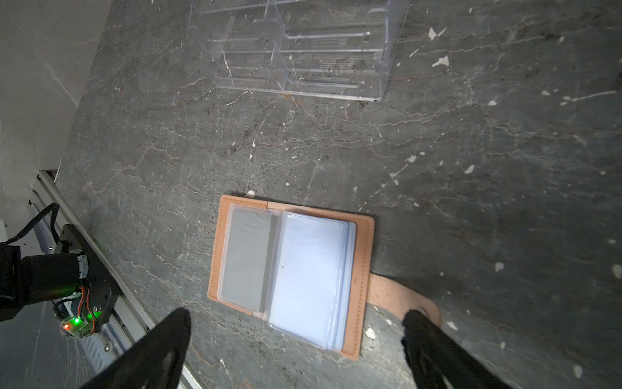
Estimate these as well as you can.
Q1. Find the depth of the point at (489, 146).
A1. about 14.9 cm

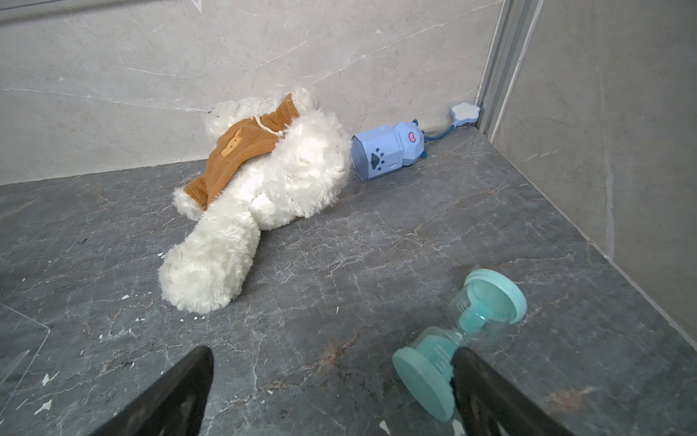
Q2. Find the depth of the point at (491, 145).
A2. about 38.0 cm

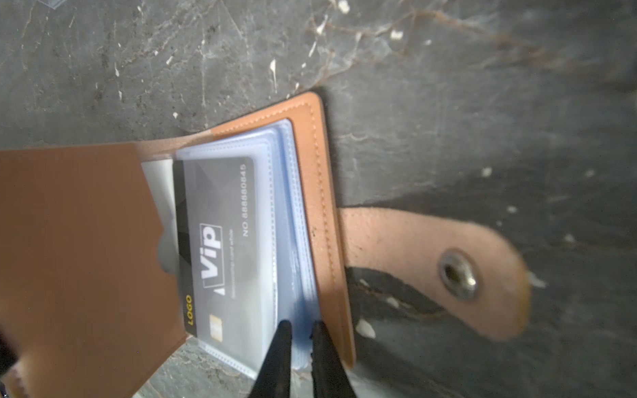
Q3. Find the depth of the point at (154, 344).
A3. about 10.8 cm

